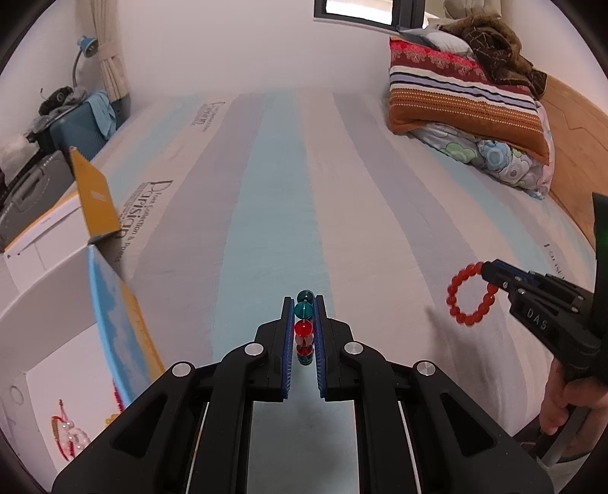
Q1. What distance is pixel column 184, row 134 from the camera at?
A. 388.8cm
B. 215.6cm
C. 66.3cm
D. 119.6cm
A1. C. 66.3cm

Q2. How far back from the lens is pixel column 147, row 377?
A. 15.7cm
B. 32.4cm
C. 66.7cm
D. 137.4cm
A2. A. 15.7cm

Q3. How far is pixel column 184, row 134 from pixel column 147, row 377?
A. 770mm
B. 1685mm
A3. A. 770mm

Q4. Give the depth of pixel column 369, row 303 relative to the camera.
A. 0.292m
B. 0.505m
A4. A. 0.292m

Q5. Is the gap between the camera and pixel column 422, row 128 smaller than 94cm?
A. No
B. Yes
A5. B. Yes

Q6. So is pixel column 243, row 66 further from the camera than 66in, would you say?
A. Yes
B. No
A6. B. No

